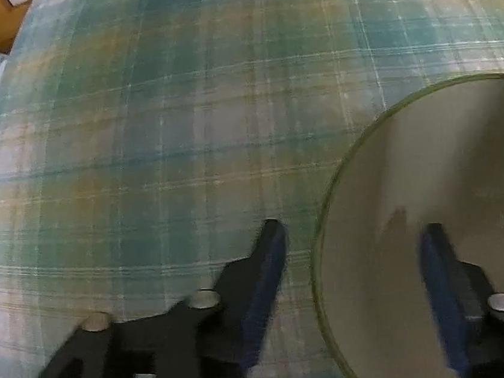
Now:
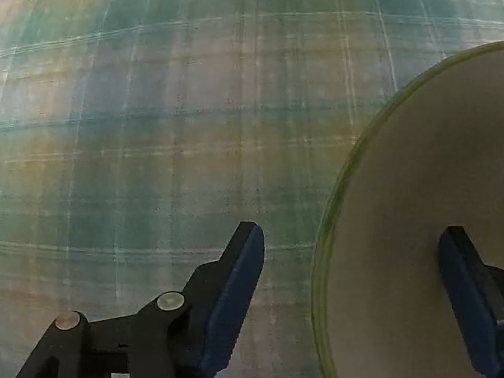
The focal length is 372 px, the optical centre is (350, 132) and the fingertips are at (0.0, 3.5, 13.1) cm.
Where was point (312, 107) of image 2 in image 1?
[318, 136]
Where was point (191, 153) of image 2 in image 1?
[221, 182]
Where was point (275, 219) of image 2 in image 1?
[293, 231]
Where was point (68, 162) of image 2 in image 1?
[115, 197]
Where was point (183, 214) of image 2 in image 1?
[219, 231]
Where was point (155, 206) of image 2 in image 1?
[194, 227]
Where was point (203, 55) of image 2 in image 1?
[223, 99]
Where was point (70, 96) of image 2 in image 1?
[110, 141]
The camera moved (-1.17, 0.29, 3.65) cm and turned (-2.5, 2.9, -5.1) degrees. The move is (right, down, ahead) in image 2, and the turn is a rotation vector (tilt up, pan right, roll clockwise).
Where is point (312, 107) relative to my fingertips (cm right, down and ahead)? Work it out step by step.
Match in image 1: (318, 136)
Lens distortion: small
With the camera's turn undone = (318, 136) rotated by (2.5, -2.9, 5.1) degrees = (299, 116)
Parallax in x = 299 - 312 = -13 px
Pixels from centre = 299 - 350 = -51 px
Depth = (focal length · move right - pixels from centre · move ahead) / parallax = (372 · (-1.17) - (-51) · 3.65) / (-13) = (-435.24 - (-186.15)) / (-13) = -249.09 / (-13) = 19.2 cm
Right of the camera = (x - centre x) · depth / focal length = (312 - 350) · 19.2 / 372 = -2.0 cm
Down from the camera = (y - centre y) · depth / focal length = (107 - 132) · 19.2 / 372 = -1.3 cm
Offset = (right, down, depth) - fingertips = (-2.0, -1.3, 19.2) - (0.0, 3.5, 13.1) = (-2.0, -4.8, 6.1) cm
Would closing now pinch that exact spot? no
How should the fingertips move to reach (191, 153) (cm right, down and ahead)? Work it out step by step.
Match in image 1: (221, 182)
Lens distortion: too large to triangulate
Estimated depth ≈ 16.4 cm
Right of the camera ≈ -7.5 cm
Down from the camera ≈ 1.0 cm
Offset = (right, down, depth) - fingertips = (-7.5, 1.0, 16.4) - (0.0, 3.5, 13.1) = (-7.5, -2.5, 3.3) cm
Would closing now pinch that exact spot? no
